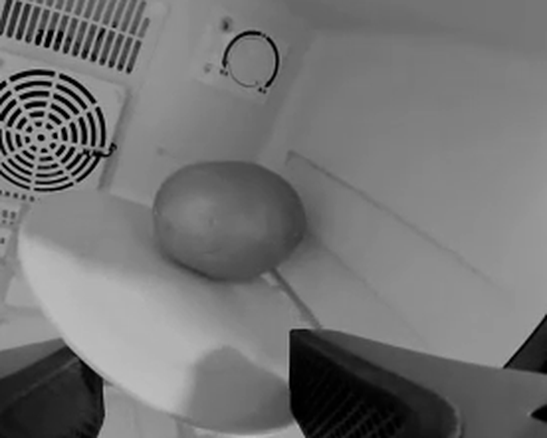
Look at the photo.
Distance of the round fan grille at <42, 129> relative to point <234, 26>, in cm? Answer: 13.9 centimeters
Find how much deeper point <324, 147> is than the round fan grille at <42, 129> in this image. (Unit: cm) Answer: 6.6 centimeters
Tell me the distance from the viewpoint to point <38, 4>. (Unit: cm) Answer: 10.5 centimeters
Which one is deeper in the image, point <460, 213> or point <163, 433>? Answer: point <163, 433>
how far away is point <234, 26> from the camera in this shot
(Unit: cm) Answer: 17.3 centimeters
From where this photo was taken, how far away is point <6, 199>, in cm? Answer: 13.8 centimeters
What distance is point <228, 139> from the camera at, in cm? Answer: 21.3 centimeters
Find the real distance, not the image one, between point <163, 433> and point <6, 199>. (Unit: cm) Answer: 25.8 centimeters
